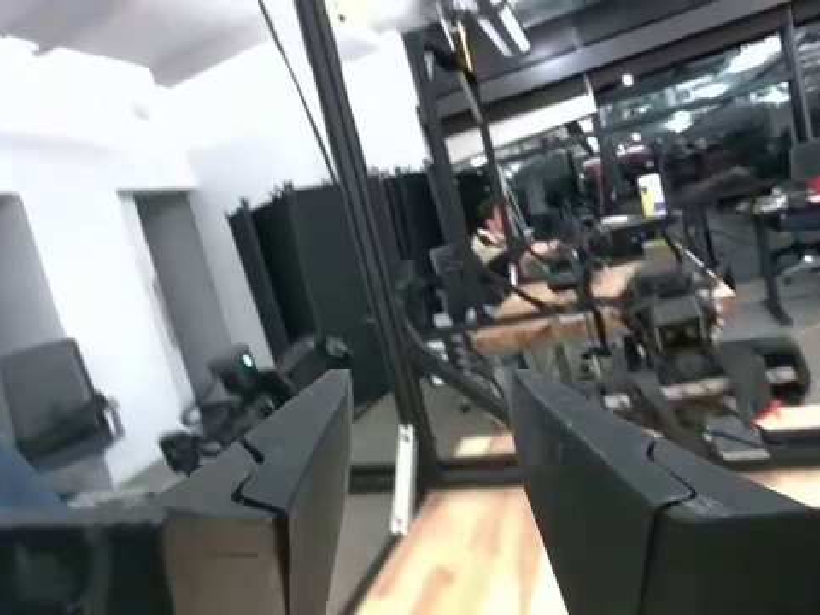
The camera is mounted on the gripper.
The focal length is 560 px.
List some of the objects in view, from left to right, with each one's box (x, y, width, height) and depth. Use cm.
- black partition screen: [253, 186, 135, 217]; 326.0 cm
- black desk: [670, 179, 114, 89]; 377.8 cm
- black metal frame: [779, 5, 34, 137]; 364.8 cm

